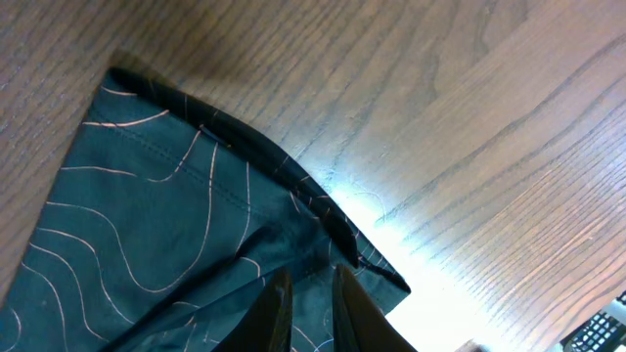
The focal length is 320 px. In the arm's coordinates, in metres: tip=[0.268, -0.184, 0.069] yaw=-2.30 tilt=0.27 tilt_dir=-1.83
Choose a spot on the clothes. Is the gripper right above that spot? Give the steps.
Clothes: at (147, 215)
Going straight down, the gripper lands at: (274, 195)
Error right in the image ~ -0.065 m
Error up in the image ~ -0.006 m
Image right, in the arm's axes = (cos(yaw), sin(yaw)) = (cos(-2.30), sin(-2.30)) = (-0.666, -0.746)
Image up, in the arm's axes = (-sin(yaw), cos(yaw)) = (0.746, -0.666)
Move = error right * image right + error up * image up = -0.065 * (-0.666, -0.746) + (-0.006) * (0.746, -0.666) = (0.039, 0.052) m
New position = tip + move = (0.268, -0.184) + (0.039, 0.052) = (0.307, -0.132) m
Length of the move = sqrt(0.039**2 + 0.052**2) = 0.065 m
Lined up (within 0.02 m)? 0.065 >= 0.02, so no
